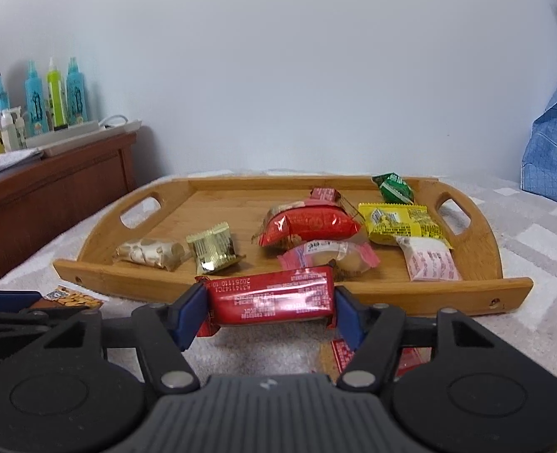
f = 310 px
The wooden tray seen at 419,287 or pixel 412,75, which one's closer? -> The wooden tray seen at 419,287
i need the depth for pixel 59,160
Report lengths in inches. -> 16.2 inches
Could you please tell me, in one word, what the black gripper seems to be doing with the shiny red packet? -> Grasping
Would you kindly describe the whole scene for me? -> A wooden tray with handle holes sits on a light surface and contains several small wrapped items in red, pink, yellow, green and gold. A shiny red packet is between the black fingers in the foreground, and another red item lies on the surface in front of the tray. Behind them is a plain pale wall, with blue and green bottles on a brown piece of furniture to the left.
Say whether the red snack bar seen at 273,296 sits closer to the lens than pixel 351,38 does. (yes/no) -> Yes
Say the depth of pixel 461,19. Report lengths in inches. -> 17.8 inches
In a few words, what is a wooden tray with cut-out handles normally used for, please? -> Carrying or serving things
